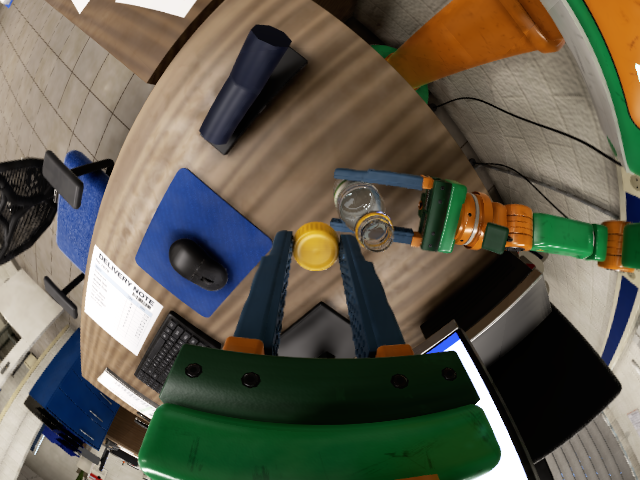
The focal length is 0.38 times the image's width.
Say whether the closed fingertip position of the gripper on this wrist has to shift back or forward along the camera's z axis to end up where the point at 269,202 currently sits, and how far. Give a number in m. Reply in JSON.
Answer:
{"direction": "forward", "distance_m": 0.176}

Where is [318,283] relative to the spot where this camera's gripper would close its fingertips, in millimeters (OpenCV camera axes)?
(0, 70, 235)

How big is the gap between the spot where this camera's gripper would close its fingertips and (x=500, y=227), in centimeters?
15.8

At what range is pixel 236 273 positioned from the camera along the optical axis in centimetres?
38.9

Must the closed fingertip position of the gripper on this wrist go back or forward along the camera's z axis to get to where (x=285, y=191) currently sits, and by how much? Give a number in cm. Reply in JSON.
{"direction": "forward", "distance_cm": 17.0}

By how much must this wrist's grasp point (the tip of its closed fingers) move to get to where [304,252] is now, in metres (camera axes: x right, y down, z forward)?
(-0.007, 0.006, -0.012)

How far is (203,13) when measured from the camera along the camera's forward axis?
233 mm

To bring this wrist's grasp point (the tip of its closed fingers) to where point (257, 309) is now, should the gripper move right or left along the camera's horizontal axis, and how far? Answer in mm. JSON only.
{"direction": "left", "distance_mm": 21}

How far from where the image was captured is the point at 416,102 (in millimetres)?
285

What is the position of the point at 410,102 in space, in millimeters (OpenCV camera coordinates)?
(125, -190, 286)

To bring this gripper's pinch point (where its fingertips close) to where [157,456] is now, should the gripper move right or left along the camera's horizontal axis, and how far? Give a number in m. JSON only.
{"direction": "left", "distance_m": 0.029}

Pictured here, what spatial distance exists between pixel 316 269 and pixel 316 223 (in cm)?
3.0

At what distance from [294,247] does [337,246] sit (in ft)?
0.09

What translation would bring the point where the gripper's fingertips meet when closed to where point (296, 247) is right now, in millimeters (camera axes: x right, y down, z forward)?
(-12, 2, -14)

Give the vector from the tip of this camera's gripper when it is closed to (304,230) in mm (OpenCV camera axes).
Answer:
(-7, -8, -14)

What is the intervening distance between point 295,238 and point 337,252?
0.03 meters

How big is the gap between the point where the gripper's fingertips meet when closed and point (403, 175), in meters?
0.14

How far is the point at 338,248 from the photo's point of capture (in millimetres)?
156

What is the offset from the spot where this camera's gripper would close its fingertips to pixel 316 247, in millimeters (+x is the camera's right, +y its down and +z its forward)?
(1, 2, -13)

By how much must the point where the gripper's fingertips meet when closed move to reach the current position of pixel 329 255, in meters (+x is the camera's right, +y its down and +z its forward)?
(0.009, 0.008, -0.010)
